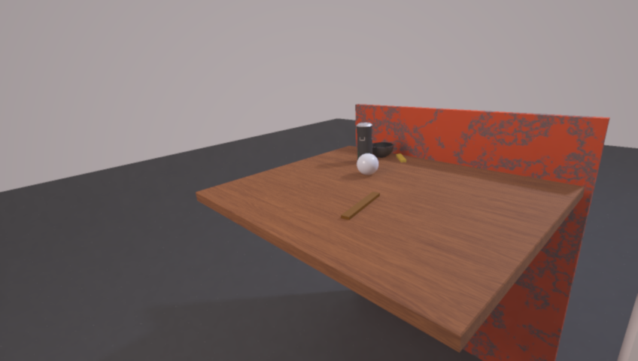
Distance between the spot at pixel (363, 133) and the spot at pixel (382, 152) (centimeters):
10.9 cm
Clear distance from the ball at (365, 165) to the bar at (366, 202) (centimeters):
13.7 cm
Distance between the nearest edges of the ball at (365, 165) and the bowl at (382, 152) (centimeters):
13.4 cm
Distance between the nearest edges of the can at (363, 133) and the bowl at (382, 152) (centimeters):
1.2 cm
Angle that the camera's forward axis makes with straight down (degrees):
71°
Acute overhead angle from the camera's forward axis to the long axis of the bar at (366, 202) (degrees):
36°
